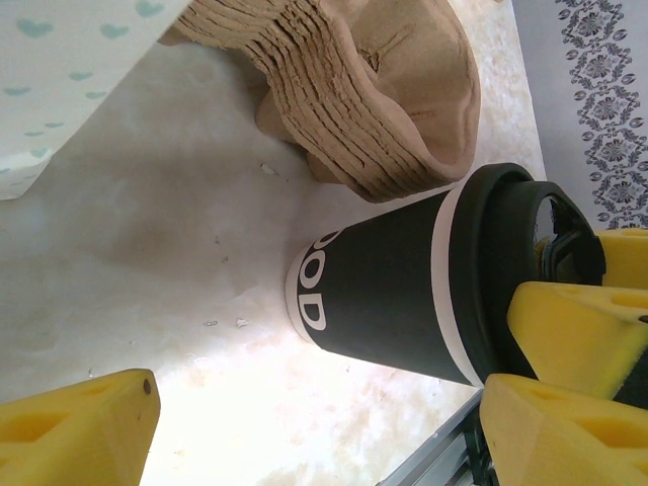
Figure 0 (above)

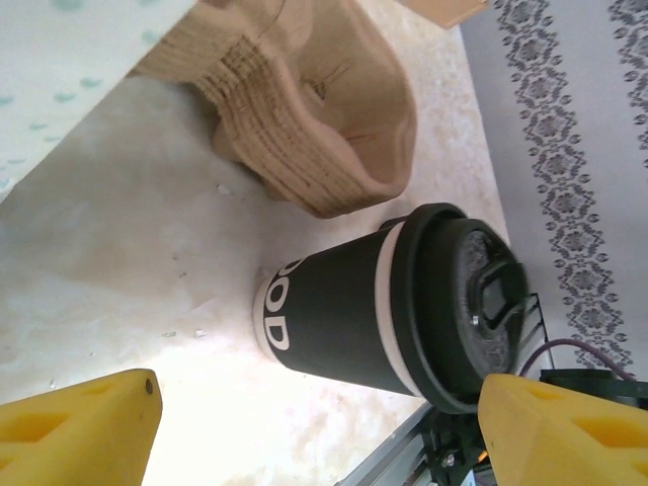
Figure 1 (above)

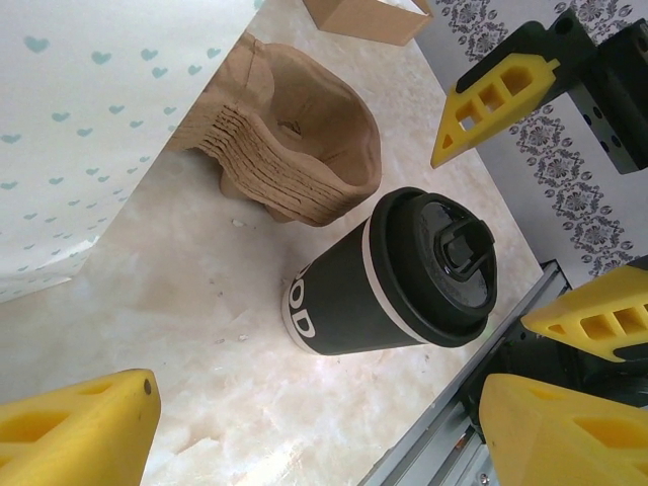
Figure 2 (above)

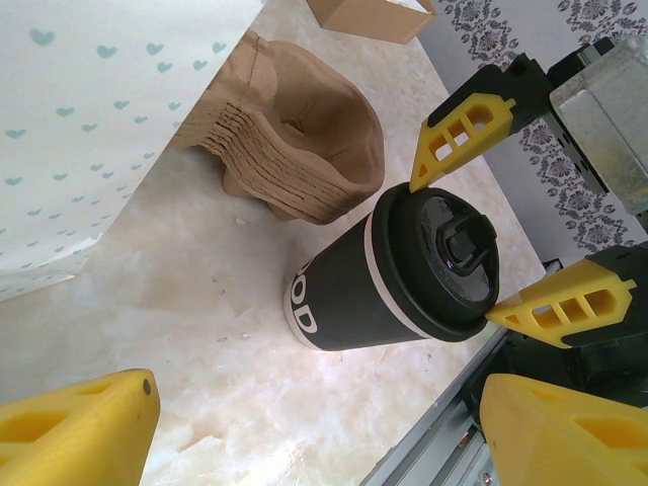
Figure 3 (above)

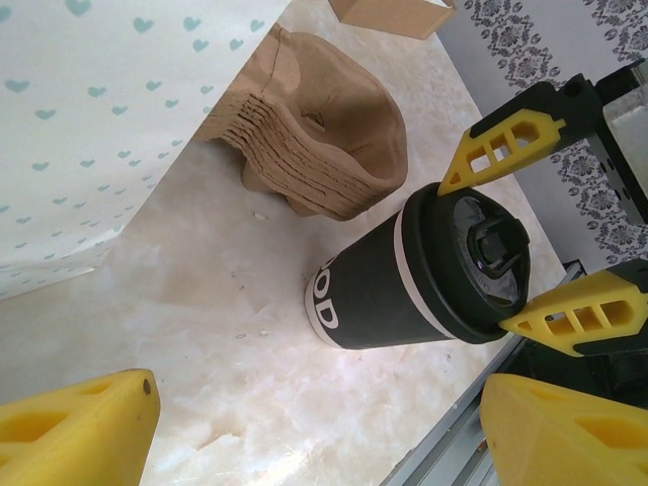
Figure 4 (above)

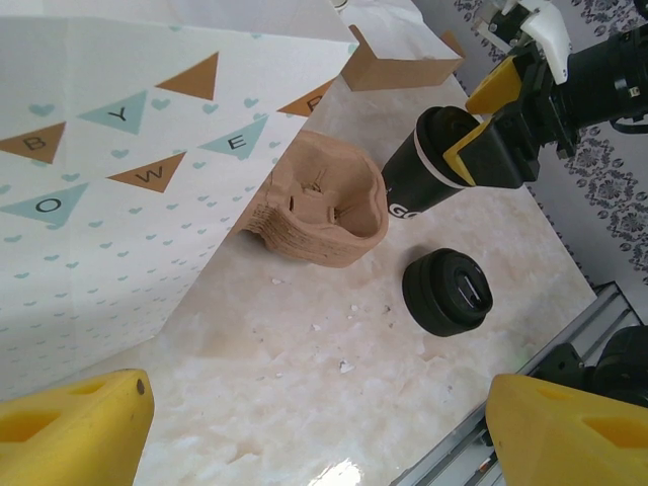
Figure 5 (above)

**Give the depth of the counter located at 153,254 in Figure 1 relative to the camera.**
I'd estimate 19.1 centimetres.

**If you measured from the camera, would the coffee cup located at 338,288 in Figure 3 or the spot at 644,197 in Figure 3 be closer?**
the spot at 644,197 in Figure 3

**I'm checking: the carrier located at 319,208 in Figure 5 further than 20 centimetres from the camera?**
yep

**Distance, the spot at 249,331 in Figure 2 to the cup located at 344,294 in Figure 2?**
That's roughly 7.5 centimetres.

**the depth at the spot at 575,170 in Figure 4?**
I'd say 61.3 centimetres.

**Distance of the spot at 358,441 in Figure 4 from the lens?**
25.7 centimetres or so.

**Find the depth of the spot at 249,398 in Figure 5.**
Depth: 30.3 centimetres.

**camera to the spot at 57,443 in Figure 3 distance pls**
The depth is 6.1 centimetres.

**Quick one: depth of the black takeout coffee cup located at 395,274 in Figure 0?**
About 15.0 centimetres.

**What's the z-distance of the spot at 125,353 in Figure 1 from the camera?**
17.4 centimetres, roughly.

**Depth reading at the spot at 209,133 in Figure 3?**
Depth: 22.6 centimetres.

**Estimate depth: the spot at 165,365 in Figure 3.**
Roughly 21.3 centimetres.

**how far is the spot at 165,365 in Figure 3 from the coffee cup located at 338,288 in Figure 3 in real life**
Around 10.2 centimetres.

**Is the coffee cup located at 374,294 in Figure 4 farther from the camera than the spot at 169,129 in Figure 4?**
yep

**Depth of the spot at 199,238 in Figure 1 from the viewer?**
About 21.1 centimetres from the camera.

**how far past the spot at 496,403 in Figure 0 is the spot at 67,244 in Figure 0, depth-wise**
I'd say 5.6 centimetres.

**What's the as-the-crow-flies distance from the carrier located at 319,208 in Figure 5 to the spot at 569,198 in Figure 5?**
Straight line: 51.4 centimetres.

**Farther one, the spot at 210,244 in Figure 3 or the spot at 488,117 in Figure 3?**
The spot at 210,244 in Figure 3 lies farther out.

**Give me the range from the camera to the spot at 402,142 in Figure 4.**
I'd estimate 26.9 centimetres.

